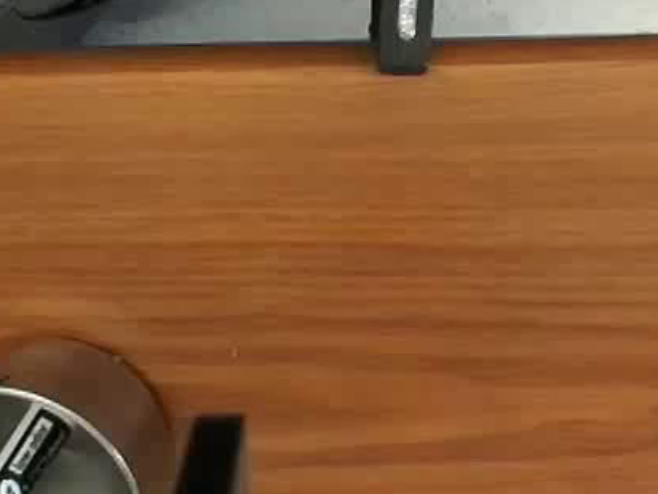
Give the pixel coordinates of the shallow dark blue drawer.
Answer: The camera can't see the shallow dark blue drawer from here.
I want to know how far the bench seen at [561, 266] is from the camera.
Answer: About 418 mm
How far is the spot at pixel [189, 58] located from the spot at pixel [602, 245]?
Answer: About 160 mm
